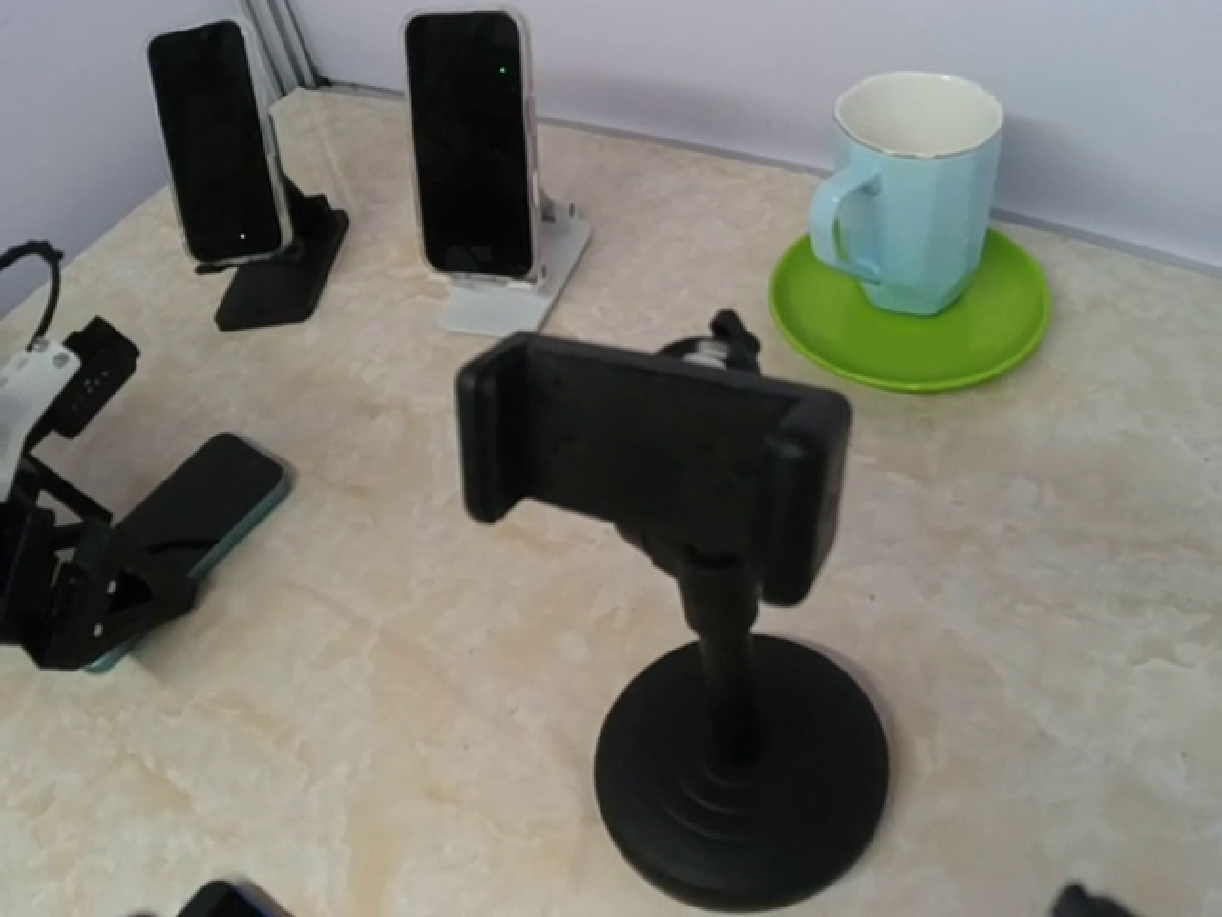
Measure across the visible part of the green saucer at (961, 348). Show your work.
Physical size ≈ 14.8 cm
Edge pixels: (775, 318), (1051, 307)
Size in pixels = √((1051 - 775)² + (318 - 307)²) = 276 px
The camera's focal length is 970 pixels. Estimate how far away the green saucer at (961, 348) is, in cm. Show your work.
Distance = focal length × physical size / size in pixels = 970 × 14.8 / 276 = 52.0 cm
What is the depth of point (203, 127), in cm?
55.3
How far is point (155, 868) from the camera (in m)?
0.37
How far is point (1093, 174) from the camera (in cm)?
53.8
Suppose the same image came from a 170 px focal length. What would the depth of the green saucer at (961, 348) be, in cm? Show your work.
Distance = focal length × physical size / size in pixels = 170 × 14.8 / 276 = 9.1 cm
